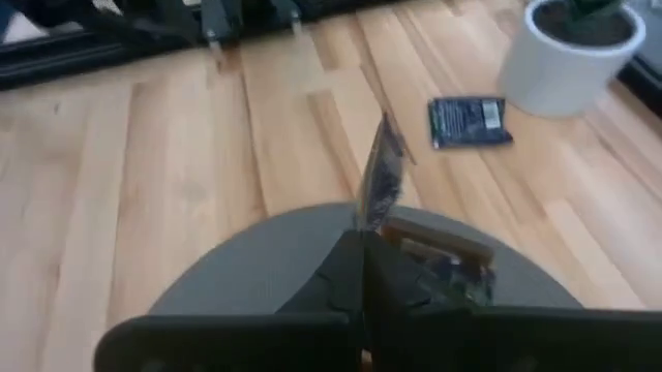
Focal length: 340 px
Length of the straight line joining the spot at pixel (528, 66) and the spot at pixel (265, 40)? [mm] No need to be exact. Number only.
305
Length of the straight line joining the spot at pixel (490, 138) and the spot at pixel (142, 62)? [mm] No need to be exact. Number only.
426
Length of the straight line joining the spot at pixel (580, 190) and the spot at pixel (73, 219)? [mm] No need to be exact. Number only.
461
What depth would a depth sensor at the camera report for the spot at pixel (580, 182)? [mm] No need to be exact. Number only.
293
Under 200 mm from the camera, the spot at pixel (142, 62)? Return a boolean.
False
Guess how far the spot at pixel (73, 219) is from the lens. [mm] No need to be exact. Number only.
314
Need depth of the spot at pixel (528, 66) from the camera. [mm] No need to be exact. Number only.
311
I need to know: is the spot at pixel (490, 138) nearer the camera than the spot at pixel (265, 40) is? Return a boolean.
True
